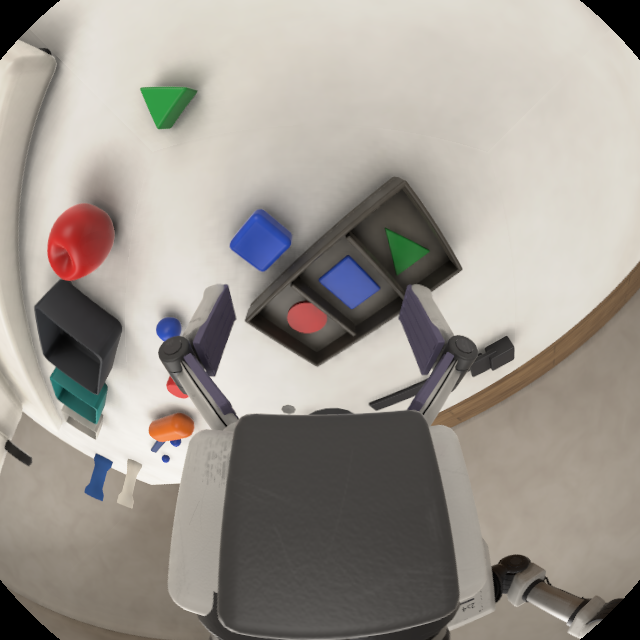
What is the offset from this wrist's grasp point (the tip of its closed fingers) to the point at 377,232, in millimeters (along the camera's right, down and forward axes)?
(34, -40, 0)

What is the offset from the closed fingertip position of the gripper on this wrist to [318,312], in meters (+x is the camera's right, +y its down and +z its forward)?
(0.000, 0.006, 0.035)

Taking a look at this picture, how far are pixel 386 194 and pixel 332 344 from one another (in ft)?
0.39

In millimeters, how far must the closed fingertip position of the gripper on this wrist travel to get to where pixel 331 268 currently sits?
26

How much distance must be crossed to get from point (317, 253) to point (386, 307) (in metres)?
0.07

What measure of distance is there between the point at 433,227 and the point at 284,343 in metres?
0.12

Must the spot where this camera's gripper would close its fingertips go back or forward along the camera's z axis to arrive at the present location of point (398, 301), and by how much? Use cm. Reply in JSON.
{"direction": "forward", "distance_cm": 2.7}

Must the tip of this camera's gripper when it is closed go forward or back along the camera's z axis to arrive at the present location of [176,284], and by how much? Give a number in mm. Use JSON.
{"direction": "forward", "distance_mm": 26}

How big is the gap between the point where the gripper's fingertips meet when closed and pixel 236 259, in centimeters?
6.2

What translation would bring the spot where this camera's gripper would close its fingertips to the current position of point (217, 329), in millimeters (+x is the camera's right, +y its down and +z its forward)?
(-48, 15, -25)

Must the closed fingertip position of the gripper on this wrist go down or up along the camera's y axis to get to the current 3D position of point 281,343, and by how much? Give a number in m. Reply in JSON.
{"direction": "down", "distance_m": 0.028}

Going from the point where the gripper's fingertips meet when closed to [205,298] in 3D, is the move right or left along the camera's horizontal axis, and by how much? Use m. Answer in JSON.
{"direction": "left", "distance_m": 0.057}

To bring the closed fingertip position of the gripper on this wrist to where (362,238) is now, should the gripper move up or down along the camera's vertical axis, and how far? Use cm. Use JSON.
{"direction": "up", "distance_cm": 3.7}

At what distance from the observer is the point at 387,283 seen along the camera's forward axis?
16.0 cm

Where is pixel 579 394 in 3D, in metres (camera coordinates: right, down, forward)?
(2.505, 0.719, 1.371)

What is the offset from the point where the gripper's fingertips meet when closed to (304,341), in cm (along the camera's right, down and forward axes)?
(-1.1, 2.8, 5.8)

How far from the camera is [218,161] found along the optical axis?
0.11 metres

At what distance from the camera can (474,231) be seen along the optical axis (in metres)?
0.14

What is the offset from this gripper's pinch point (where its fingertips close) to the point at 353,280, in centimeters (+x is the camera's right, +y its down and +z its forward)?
(2.2, -1.4, 1.9)

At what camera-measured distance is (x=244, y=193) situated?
0.12 m
